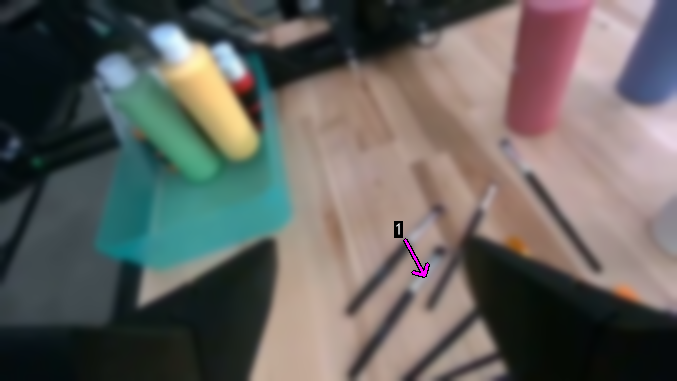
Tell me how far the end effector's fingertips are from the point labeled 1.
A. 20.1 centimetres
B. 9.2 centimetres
A. 20.1 centimetres
